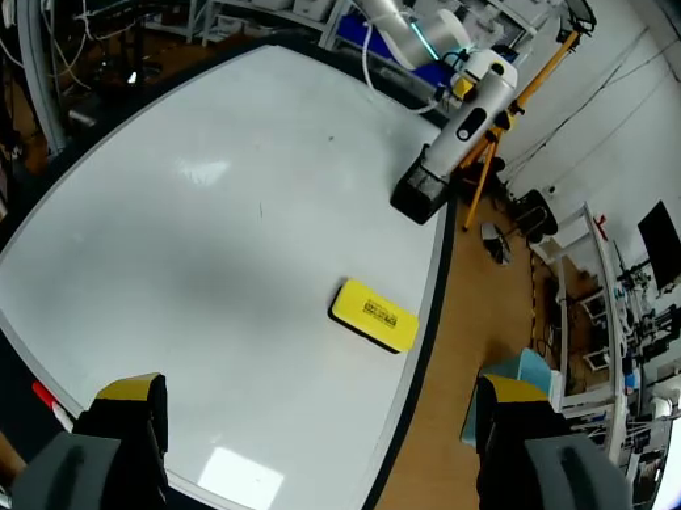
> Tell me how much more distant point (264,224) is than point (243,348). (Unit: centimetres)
Around 7.8 cm, I think.
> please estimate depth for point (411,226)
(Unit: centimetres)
Somewhere near 44.7 cm.
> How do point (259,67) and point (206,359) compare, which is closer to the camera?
Going with point (206,359).
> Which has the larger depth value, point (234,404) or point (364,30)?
Point (364,30) is further.
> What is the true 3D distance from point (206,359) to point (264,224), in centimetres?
Around 18.2 cm.
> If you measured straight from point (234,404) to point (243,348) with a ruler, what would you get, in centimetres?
That's roughly 6.2 cm.
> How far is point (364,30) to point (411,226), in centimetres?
They're about 170.3 cm apart.
